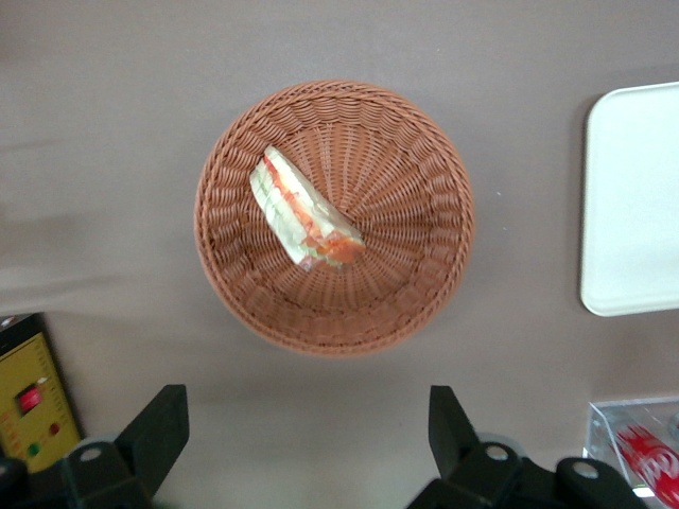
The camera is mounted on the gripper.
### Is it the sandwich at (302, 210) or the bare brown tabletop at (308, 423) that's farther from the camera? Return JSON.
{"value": "bare brown tabletop"}

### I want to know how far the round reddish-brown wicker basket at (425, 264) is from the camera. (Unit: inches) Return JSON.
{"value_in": 18.7}

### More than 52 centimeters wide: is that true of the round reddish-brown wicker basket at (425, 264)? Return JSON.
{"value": false}

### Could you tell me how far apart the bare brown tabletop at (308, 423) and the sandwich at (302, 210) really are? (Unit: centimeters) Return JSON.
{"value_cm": 32.2}

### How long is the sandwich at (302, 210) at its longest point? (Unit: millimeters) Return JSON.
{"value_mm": 142}

